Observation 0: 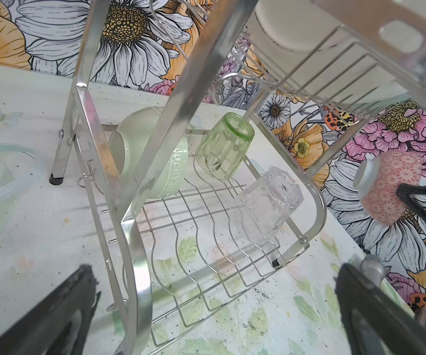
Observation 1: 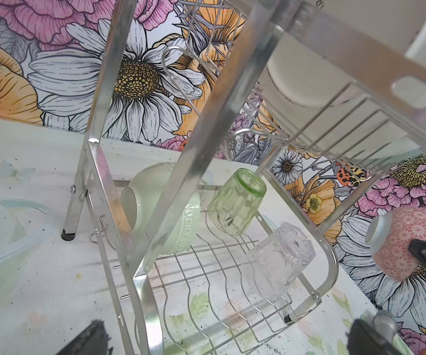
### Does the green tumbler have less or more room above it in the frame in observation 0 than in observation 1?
less

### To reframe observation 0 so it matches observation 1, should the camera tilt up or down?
up

